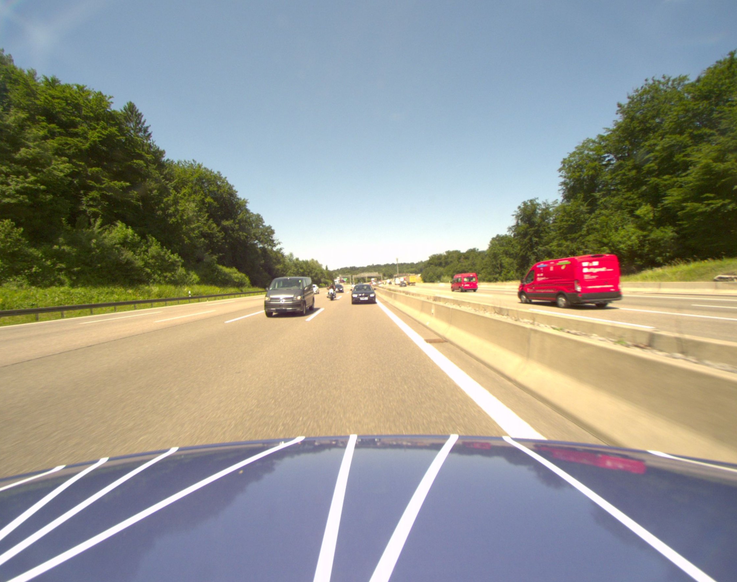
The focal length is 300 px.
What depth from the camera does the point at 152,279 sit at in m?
33.0

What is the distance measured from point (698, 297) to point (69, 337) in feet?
73.5

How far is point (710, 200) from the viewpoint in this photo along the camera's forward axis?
1169 inches

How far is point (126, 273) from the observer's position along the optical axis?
95.4 feet

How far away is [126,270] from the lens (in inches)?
1160

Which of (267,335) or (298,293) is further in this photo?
(298,293)

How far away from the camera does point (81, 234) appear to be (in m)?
27.4

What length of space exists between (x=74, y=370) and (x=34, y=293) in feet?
71.3

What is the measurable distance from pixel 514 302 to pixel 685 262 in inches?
372

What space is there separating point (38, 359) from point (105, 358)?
1.81 metres

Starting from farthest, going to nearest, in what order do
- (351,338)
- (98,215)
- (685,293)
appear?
1. (98,215)
2. (685,293)
3. (351,338)

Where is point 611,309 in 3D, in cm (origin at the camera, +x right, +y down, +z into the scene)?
(935, 69, 1213)

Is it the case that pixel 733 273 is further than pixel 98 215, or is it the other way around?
pixel 98 215

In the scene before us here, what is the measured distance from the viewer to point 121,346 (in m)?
8.33

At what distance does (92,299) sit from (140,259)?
998 cm

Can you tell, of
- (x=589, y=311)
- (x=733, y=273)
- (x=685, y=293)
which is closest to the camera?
(x=685, y=293)

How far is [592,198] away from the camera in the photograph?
171ft

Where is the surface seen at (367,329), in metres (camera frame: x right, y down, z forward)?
(-0.10, 1.34, 10.52)

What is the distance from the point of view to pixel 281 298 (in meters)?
13.5

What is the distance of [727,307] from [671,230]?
28.5 m

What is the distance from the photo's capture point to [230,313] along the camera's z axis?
17479mm

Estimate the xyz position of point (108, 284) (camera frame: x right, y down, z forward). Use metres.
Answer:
(-24.85, -0.61, 27.02)

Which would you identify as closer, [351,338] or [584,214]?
[351,338]
